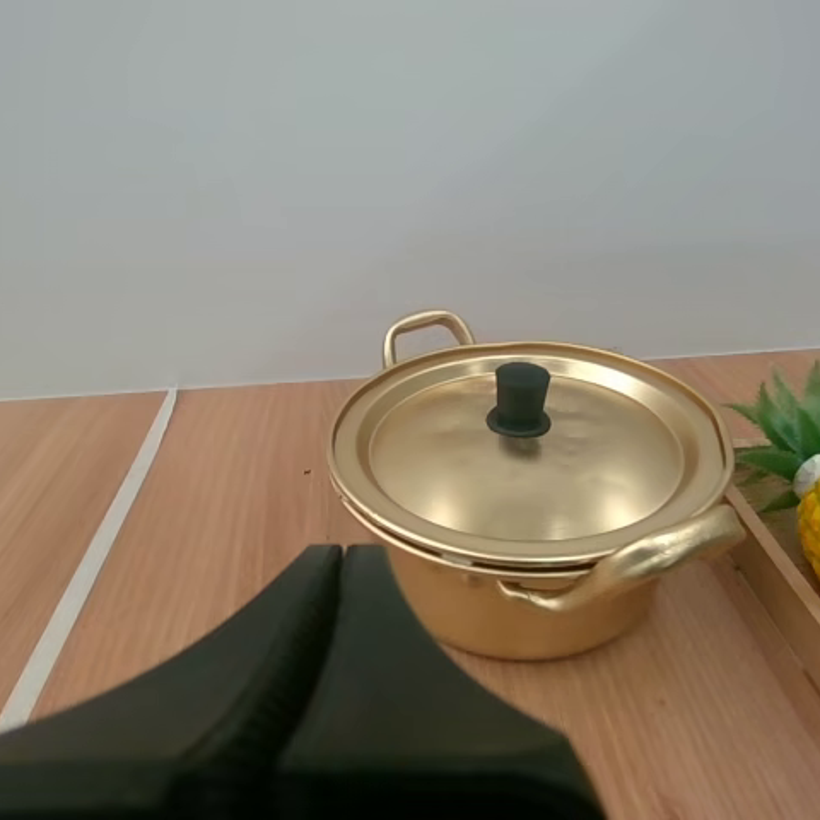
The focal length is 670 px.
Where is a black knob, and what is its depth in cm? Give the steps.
Location: (516, 417)
Edges: (519, 363), (519, 436)
Size in the image = 436 - 363 = 73 px
Physical size ≈ 3.1 cm
Distance = focal length · physical size / size in the image = 670 · 3.1 / 73 = 28.5 cm
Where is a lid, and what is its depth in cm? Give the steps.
Location: (525, 453)
Edges: (343, 409), (718, 499)
Size in the image = √((718 - 343)² + (499 - 409)²) = 386 px
Physical size ≈ 16.4 cm
Distance = focal length · physical size / size in the image = 670 · 16.4 / 386 = 28.5 cm
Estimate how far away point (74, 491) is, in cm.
38.7
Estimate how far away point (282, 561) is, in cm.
33.1
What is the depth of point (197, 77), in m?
0.390
